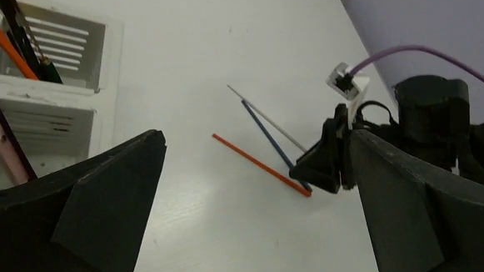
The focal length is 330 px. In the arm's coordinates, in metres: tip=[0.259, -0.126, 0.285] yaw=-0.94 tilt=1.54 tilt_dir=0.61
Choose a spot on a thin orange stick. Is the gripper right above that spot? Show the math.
Thin orange stick: pixel (227, 143)
Going straight down, the gripper lands at: (112, 250)
Gap right in the picture ≈ 0.117 m
Gap up in the picture ≈ 0.160 m
Picture right, in the arm's axes = (cos(yaw), sin(yaw)) = (cos(-0.94), sin(-0.94)) = (0.590, -0.808)
Picture up, in the arm's axes = (-sin(yaw), cos(yaw)) = (0.808, 0.590)
Move = gap right × picture right + gap up × picture up = 0.117 × (0.590, -0.808) + 0.160 × (0.808, 0.590) = (0.198, 0.000) m
New position = tip + move = (0.259, -0.126) + (0.198, 0.000) = (0.457, -0.126) m
Length of the move = √(0.198² + 0.000²) = 0.198 m
Lined up (within 0.02 m)? 0.198 ≥ 0.02, so no
